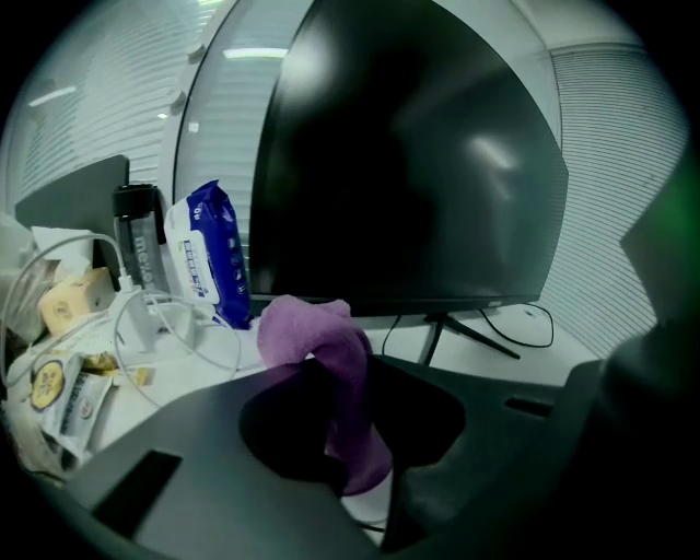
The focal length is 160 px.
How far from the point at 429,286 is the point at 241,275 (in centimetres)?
22.4

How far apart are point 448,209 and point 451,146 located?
0.06 meters

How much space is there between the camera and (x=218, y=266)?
169 mm

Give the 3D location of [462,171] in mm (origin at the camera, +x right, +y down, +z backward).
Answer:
(102, -98, -119)

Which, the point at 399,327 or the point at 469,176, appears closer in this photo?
the point at 469,176

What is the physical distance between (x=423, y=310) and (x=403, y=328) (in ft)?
0.44

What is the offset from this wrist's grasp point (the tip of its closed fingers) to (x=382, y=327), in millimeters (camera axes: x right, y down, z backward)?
(47, 35, -170)

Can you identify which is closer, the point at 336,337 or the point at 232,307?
the point at 336,337

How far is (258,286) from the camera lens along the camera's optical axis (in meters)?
0.11

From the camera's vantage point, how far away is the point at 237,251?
183 millimetres

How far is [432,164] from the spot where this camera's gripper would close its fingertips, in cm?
15.6

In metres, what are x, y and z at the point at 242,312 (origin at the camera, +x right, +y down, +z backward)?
(-0.151, 0.049, -0.203)

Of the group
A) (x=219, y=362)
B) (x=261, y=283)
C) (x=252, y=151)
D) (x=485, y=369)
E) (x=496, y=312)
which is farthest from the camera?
(x=496, y=312)

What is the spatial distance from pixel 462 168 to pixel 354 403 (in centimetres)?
20.8

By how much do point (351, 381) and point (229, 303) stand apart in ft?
0.63

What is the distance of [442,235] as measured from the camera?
13.8 cm

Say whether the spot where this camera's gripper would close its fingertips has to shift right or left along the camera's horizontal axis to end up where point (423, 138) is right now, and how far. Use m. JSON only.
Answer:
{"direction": "right", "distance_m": 0.049}

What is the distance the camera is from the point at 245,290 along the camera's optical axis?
0.653ft

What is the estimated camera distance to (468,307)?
0.621 ft

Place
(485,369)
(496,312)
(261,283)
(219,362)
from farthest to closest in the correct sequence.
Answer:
(496,312) → (485,369) → (219,362) → (261,283)

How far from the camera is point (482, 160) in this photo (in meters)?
0.12

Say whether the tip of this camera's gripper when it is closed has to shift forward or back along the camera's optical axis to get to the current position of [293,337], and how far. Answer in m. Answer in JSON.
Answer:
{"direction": "back", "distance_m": 0.025}

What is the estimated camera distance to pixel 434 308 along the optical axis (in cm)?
16.8

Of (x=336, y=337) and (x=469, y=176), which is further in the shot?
(x=469, y=176)

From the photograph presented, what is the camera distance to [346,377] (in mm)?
89

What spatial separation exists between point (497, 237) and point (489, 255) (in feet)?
0.08

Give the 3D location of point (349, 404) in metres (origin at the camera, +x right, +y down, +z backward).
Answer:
(-0.001, 0.082, -0.092)
